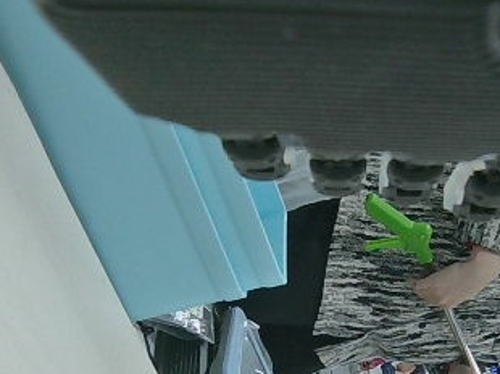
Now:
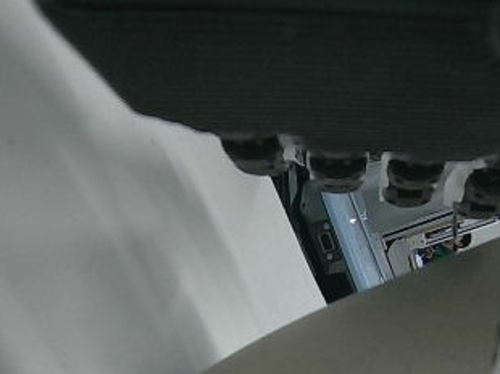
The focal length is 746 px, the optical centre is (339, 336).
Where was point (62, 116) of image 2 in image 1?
out of view
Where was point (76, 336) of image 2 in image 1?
out of view
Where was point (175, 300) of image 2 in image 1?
out of view
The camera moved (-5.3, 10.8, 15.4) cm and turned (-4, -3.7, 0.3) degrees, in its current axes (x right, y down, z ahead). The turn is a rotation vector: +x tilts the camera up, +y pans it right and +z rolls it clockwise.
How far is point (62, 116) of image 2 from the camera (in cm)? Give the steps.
Same point in image 1: out of view, so can't triangulate
Depth ≈ 19.9 cm
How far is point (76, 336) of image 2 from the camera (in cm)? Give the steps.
Same point in image 1: out of view, so can't triangulate
Depth ≈ 17.1 cm
